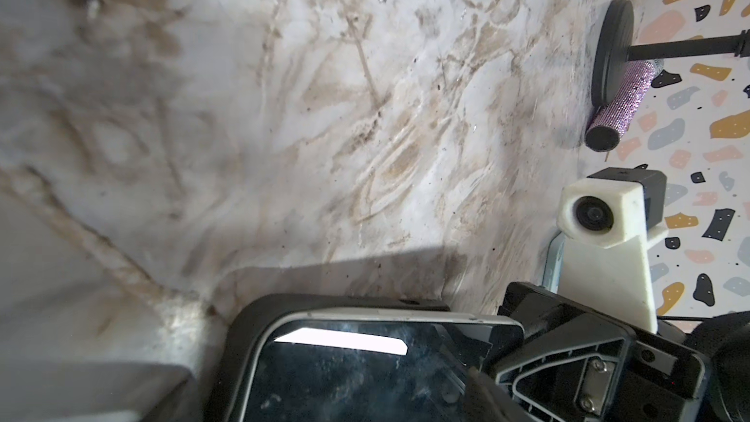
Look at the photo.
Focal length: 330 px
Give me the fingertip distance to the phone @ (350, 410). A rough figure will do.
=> 3 cm
